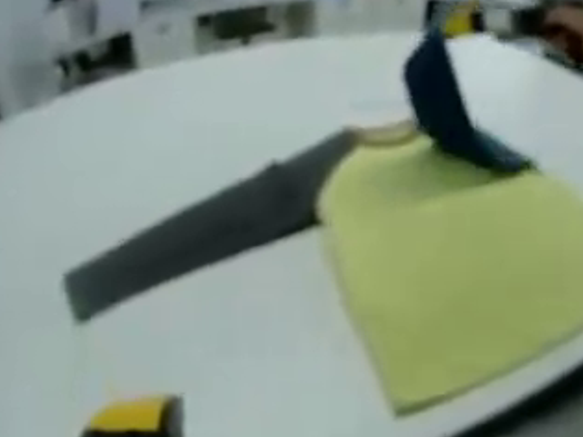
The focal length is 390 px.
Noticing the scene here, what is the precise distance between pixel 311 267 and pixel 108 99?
2.734 ft

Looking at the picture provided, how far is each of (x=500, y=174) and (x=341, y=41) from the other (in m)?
0.807

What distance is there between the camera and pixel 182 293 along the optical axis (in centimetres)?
39.2

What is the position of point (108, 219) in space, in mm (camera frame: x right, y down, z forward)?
(-260, -1, 511)

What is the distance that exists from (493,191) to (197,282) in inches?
14.96

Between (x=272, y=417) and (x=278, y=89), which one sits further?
(x=278, y=89)

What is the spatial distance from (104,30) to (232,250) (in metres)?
2.364

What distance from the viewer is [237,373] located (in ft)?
1.030

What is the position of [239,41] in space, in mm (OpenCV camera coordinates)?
(-529, -1527, 3215)

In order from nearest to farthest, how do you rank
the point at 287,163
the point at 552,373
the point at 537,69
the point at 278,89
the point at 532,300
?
the point at 552,373
the point at 532,300
the point at 287,163
the point at 278,89
the point at 537,69

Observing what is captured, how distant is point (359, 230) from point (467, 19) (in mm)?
271

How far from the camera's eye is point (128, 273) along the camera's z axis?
0.423m

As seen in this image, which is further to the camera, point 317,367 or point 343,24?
point 343,24

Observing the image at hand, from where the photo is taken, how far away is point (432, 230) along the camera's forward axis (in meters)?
0.418

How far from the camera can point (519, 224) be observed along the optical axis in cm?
40.6

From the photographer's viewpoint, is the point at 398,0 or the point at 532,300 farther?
the point at 398,0

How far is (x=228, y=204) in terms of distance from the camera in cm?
50.0

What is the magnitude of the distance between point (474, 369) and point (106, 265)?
1.346ft

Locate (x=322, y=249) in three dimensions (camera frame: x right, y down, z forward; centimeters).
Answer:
(3.3, 3.2, 41.9)

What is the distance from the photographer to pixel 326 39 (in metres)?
1.149

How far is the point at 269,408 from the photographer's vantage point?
11.22 inches

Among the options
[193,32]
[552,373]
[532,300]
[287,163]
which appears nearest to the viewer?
[552,373]

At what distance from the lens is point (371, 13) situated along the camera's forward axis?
2367mm
